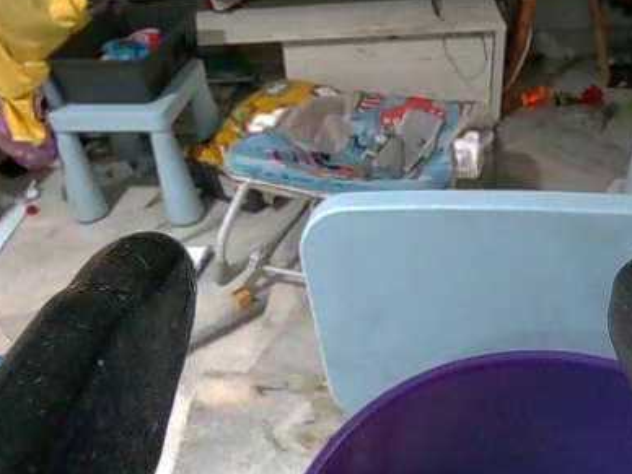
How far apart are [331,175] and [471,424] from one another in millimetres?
736

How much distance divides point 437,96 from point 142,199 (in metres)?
0.772

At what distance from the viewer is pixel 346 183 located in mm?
985

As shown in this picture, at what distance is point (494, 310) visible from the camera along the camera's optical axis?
0.461 meters

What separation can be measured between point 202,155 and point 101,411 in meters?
1.457

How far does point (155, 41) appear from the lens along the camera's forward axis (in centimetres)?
153.8

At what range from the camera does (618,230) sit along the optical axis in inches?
16.22

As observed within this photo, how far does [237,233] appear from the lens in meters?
1.450

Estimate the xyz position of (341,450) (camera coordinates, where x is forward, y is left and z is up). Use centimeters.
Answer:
(35.4, -1.4, -11.3)

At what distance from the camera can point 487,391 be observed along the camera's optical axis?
1.278ft

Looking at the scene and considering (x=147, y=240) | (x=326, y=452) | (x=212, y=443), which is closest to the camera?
(x=147, y=240)

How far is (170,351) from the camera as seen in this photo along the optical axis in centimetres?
9.2

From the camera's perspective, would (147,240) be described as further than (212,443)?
No

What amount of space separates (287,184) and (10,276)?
76.9cm

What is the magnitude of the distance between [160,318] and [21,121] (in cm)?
142.0

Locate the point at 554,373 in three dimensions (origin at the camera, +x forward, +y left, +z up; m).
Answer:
(0.379, -0.139, -0.080)

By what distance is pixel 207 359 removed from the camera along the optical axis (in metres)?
1.201

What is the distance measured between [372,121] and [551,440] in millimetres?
1072

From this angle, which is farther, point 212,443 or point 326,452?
point 212,443

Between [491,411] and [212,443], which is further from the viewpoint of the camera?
[212,443]

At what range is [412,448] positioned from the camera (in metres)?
0.396

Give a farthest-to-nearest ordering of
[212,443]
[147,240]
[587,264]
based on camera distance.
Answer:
[212,443]
[587,264]
[147,240]

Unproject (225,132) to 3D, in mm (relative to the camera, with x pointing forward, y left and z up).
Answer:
(1537, 207, 241)
